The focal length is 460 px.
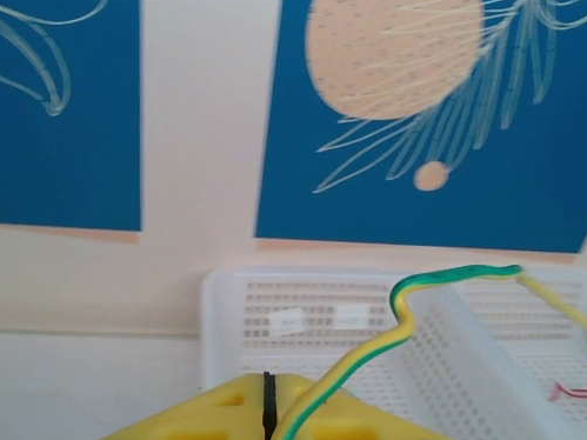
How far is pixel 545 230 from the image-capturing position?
57.8 centimetres

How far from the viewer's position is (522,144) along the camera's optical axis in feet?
1.712

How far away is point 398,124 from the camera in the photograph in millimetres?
489

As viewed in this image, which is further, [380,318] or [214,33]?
[380,318]

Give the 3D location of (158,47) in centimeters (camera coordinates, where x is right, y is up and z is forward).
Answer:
(-12.5, 15.9, 41.9)

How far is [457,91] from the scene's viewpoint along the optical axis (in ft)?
1.585

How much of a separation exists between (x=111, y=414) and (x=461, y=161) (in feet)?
1.465

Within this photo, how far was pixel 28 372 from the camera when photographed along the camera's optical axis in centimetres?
45.7

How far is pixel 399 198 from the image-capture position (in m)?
0.528

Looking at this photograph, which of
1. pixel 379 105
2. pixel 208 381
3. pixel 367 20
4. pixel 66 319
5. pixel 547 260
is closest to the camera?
pixel 208 381

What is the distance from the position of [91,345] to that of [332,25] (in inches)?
16.69

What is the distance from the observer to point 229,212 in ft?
1.650

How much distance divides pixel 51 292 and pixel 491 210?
0.519 m

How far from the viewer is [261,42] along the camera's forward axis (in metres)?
0.432

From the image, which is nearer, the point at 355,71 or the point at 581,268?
the point at 355,71

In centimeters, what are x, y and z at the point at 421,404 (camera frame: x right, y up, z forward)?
(13.2, -19.1, 48.4)

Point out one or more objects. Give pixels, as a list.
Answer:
- yellow-green cable (404, 321)

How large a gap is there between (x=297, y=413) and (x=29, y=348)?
518 millimetres
